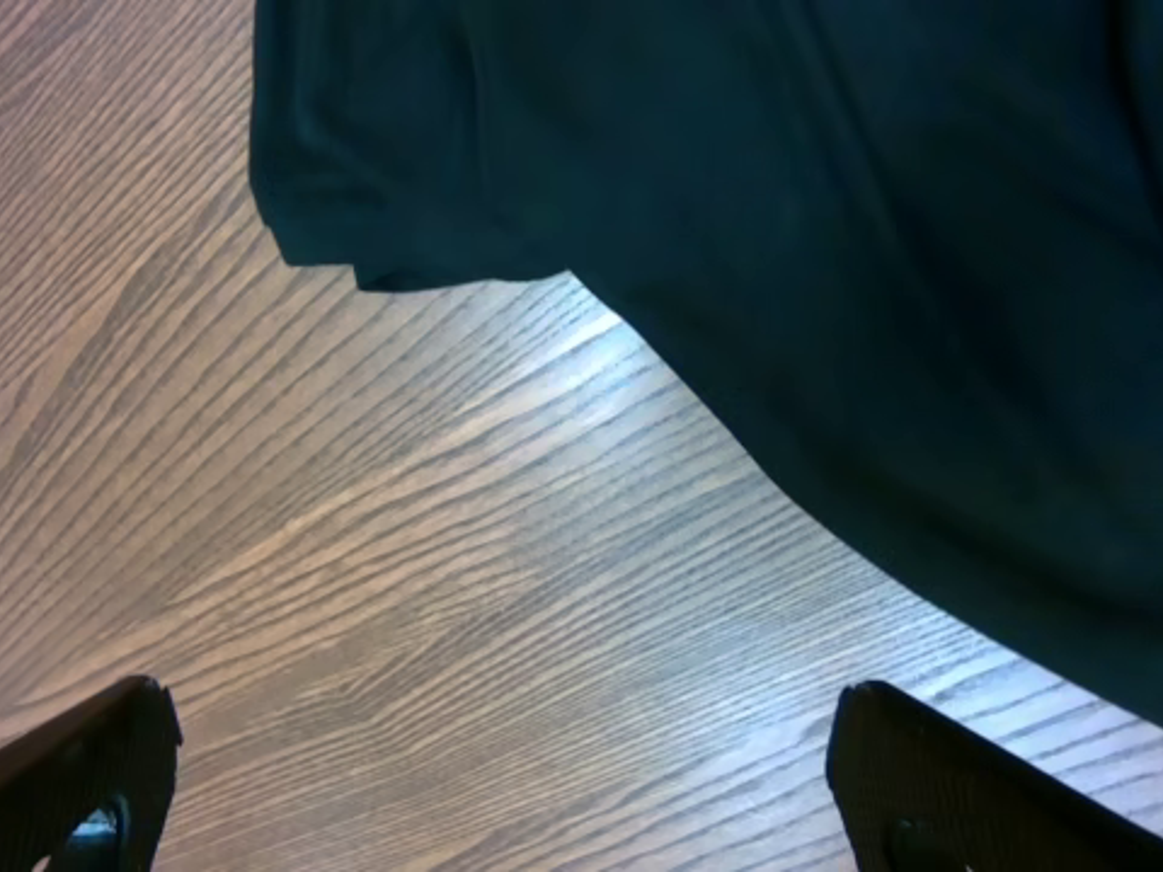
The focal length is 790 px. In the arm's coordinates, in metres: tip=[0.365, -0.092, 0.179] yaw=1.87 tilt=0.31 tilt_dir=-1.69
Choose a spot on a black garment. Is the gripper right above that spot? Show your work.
Black garment: at (914, 207)
Spot straight below the gripper: (658, 376)
Error right in the picture ≈ 0.069 m
Error up in the picture ≈ 0.057 m
Picture right, in the arm's axes = (cos(yaw), sin(yaw)) = (cos(1.87), sin(1.87)) = (-0.295, 0.956)
Picture up, in the arm's axes = (-sin(yaw), cos(yaw)) = (-0.956, -0.295)
Move = error right × picture right + error up × picture up = 0.069 × (-0.295, 0.956) + 0.057 × (-0.956, -0.295) = (-0.075, 0.049) m
Target = tip + move = (0.365, -0.092) + (-0.075, 0.049) = (0.290, -0.043) m
Length of the move = √((-0.075)² + 0.049²) = 0.090 m
Lined up (within 0.02 m)? 0.090 ≥ 0.02, so no
